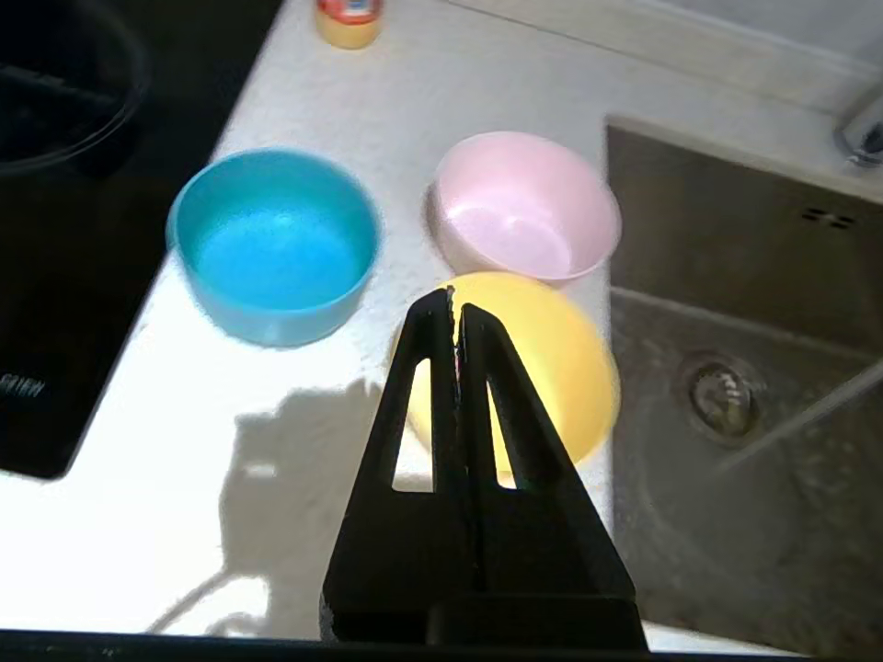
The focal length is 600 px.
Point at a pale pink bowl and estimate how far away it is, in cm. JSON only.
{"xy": [526, 208], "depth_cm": 42.0}
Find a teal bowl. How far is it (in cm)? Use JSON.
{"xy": [273, 233], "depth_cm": 36.4}
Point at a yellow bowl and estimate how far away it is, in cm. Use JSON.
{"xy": [556, 336], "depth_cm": 33.7}
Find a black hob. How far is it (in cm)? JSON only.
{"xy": [16, 118], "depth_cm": 37.5}
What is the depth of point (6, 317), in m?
0.311
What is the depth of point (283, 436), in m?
0.311
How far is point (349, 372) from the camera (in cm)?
33.6
